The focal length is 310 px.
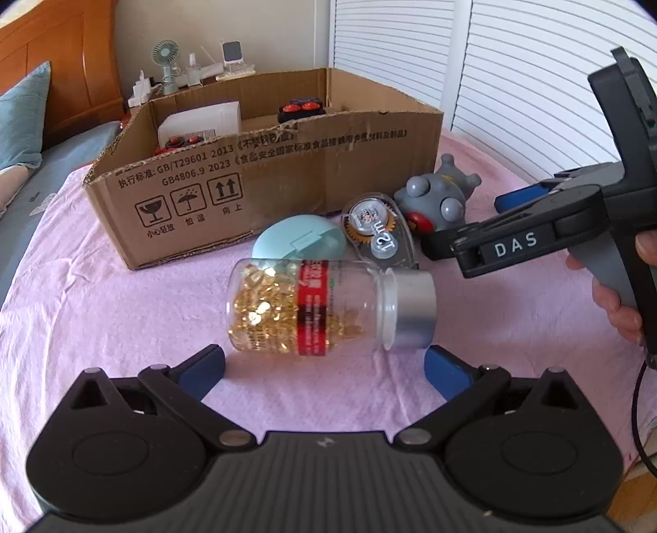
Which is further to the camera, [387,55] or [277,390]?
[387,55]

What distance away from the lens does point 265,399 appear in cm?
13.6

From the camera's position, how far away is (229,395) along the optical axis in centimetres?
13.6

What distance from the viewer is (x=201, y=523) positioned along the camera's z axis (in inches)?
1.35

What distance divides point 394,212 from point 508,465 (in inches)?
6.37

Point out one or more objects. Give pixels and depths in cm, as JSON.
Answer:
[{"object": "correction tape dispenser", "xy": [380, 232], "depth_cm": 18.6}, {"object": "grey toy dog", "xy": [437, 201], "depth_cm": 19.0}, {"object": "box", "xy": [267, 181], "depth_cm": 18.4}, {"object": "teal oval case", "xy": [298, 242], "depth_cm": 17.8}]

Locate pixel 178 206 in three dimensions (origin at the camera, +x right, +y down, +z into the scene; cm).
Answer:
(-9.0, -4.3, 17.1)

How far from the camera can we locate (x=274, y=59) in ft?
3.360

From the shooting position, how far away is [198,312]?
170 millimetres

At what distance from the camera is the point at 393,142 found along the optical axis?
195mm

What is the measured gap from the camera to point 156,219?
0.556ft

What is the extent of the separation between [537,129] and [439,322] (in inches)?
18.43

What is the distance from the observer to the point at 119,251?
0.172m

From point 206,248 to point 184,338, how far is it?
69mm

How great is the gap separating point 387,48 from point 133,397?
39.43 inches

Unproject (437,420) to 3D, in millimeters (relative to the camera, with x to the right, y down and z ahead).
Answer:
(28, 35, 65)

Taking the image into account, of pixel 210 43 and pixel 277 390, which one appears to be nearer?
pixel 277 390

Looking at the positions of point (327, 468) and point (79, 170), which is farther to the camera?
point (79, 170)
